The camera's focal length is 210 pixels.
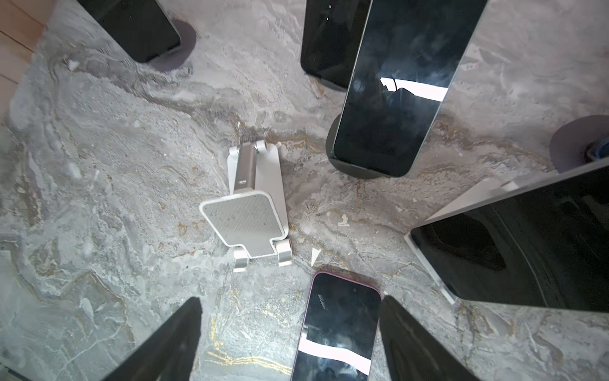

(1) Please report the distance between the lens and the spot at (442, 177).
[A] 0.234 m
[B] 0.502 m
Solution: A
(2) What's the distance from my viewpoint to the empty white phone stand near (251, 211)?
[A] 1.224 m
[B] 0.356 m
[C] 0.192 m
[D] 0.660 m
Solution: C
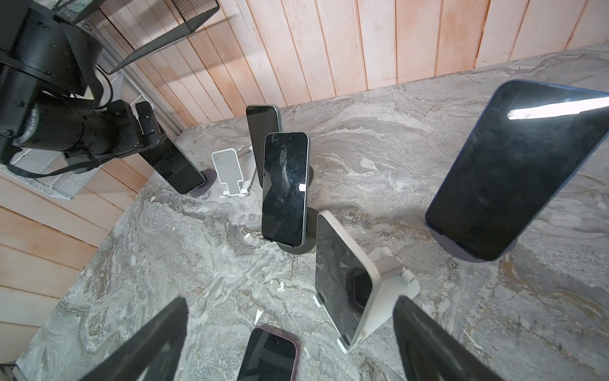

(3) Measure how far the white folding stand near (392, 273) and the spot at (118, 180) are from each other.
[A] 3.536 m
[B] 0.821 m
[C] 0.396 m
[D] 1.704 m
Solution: B
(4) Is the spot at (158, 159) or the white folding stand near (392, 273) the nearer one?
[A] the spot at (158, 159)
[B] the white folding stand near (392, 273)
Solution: B
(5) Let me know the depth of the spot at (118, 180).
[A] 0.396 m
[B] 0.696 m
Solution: B
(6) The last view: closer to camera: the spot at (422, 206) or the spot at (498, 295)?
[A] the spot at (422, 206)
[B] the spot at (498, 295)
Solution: B
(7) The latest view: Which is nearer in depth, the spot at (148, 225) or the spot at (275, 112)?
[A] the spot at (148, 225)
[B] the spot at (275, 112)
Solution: B
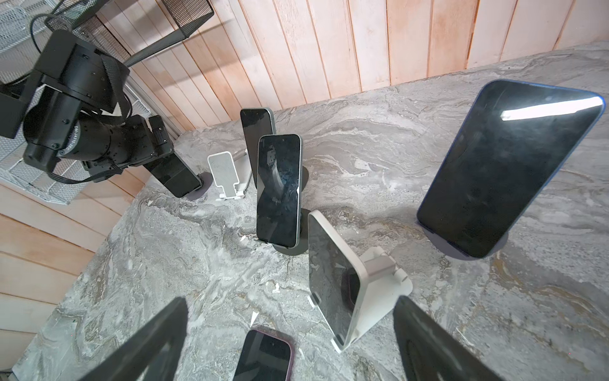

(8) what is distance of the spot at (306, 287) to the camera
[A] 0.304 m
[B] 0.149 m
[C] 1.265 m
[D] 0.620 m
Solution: A
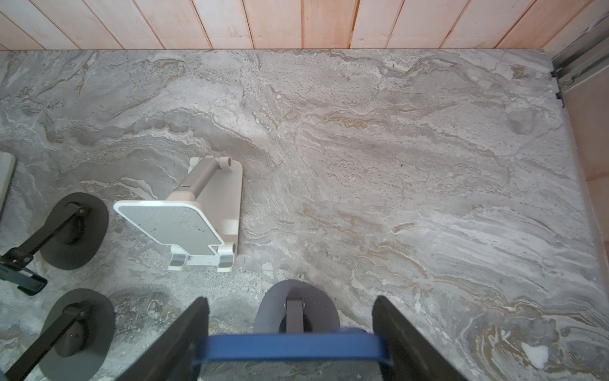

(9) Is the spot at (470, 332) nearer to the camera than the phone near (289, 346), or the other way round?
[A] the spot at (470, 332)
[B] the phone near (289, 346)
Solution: B
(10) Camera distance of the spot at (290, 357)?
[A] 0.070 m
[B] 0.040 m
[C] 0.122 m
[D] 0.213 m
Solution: A
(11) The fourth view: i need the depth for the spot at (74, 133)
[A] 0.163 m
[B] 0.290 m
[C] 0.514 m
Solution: B
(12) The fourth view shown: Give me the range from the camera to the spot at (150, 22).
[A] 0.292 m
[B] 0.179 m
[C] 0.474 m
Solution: A
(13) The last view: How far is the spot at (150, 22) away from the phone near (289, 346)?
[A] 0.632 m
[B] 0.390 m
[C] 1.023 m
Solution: B
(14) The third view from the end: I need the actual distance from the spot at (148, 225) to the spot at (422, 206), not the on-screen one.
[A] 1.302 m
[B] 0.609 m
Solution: B
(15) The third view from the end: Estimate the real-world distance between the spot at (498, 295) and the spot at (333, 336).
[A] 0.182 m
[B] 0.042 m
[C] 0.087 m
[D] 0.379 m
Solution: A
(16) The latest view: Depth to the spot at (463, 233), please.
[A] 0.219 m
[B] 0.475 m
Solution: A
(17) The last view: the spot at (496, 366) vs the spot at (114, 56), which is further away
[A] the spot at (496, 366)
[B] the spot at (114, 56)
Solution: B
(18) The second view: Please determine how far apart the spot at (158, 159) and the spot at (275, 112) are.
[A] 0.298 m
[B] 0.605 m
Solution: A
